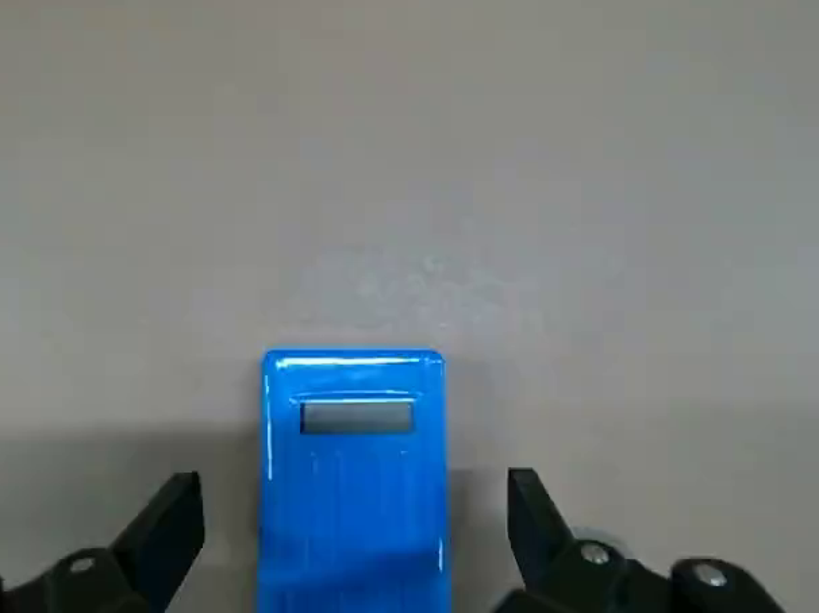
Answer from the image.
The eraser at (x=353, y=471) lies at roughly 143 mm from the camera.
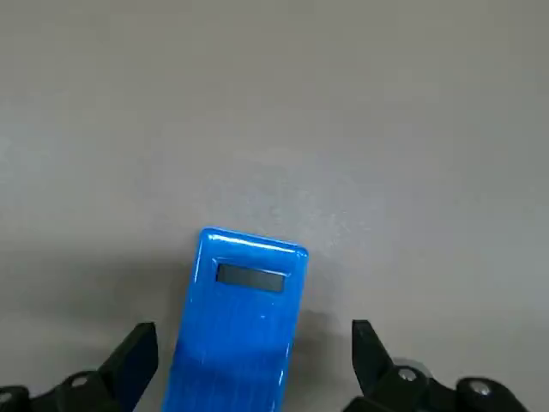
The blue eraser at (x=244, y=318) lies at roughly 148 mm from the camera.
